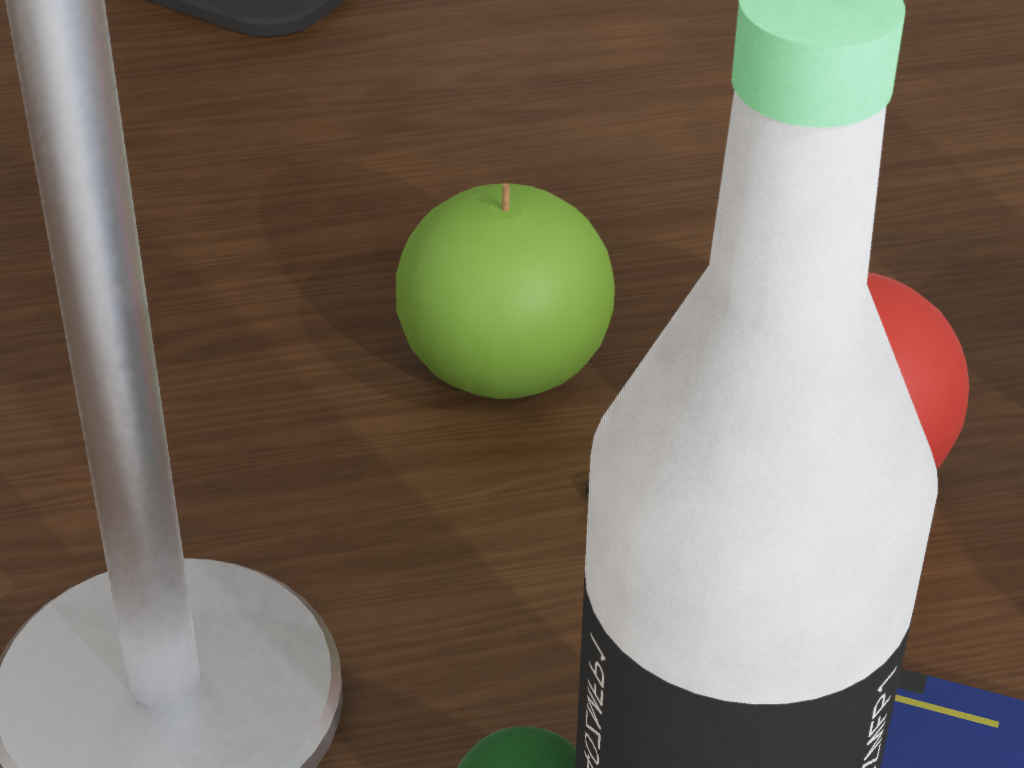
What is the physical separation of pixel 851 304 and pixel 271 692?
0.919 feet

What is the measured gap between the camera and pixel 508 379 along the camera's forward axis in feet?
2.294

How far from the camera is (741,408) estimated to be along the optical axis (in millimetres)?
397

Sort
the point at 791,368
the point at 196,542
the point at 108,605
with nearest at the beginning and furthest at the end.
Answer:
1. the point at 791,368
2. the point at 108,605
3. the point at 196,542

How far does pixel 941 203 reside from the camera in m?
0.829

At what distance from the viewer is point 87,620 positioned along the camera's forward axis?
0.629 metres

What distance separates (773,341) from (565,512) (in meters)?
0.303

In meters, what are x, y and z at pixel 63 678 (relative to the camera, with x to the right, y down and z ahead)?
(-0.138, 0.091, 0.611)

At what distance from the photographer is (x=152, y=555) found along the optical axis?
0.561m

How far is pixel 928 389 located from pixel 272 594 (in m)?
0.223

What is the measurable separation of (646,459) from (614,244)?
39.8cm

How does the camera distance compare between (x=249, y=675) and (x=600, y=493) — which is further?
(x=249, y=675)

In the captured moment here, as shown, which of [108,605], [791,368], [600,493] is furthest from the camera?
[108,605]

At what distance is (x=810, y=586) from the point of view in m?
0.407

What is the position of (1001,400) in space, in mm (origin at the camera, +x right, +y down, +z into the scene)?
(182, 6, 735)

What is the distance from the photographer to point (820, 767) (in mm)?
450

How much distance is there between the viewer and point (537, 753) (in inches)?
21.85

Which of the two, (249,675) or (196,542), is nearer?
(249,675)

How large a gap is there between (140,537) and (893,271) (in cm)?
36.1

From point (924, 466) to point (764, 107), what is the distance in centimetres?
10.1

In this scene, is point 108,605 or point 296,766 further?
point 108,605

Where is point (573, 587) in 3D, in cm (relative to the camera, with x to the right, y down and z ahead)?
(2.1, 6.8, 66.1)

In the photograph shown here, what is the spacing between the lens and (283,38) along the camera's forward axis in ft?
3.029
